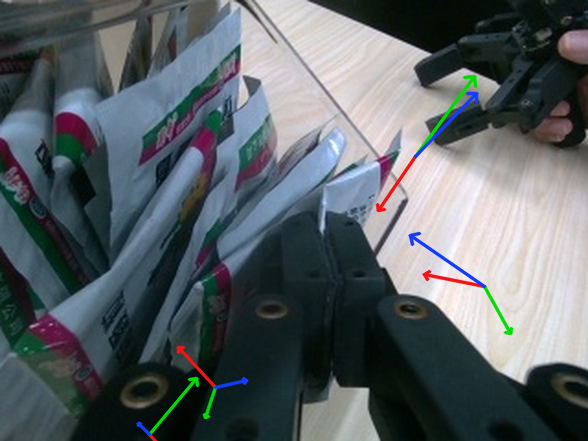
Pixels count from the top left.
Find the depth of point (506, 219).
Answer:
The photo places point (506, 219) at a depth of 0.27 meters.
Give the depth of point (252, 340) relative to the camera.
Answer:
The distance from the camera to point (252, 340) is 0.06 meters.
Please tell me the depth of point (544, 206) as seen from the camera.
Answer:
The photo places point (544, 206) at a depth of 0.29 meters.
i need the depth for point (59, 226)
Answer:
The range from the camera to point (59, 226) is 0.08 meters.
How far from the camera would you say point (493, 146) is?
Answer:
Measured from the camera, point (493, 146) is 0.34 meters away.
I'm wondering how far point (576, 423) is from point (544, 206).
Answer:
The Euclidean distance from point (544, 206) to point (576, 423) measures 0.29 meters.
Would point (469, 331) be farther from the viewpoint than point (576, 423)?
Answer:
yep
